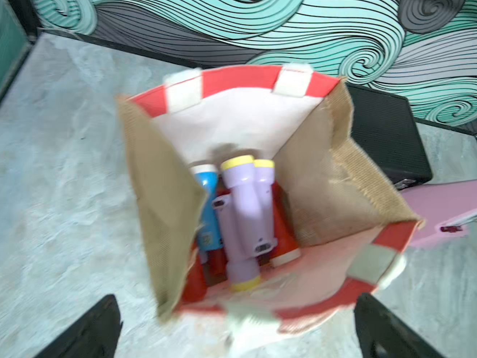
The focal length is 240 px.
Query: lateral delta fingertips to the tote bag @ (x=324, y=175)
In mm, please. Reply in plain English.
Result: Something like 103mm to the right.
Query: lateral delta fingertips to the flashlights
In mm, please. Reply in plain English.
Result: Something like 9mm to the right.
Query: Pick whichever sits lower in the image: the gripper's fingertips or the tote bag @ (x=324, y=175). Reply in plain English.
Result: The gripper's fingertips are lower in the image.
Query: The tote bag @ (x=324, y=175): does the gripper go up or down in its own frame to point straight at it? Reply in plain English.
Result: It's down.
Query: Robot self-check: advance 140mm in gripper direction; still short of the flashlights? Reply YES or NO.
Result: YES
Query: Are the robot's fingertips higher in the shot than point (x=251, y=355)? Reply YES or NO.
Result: YES.
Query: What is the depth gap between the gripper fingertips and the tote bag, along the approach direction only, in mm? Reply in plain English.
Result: It's 185mm.
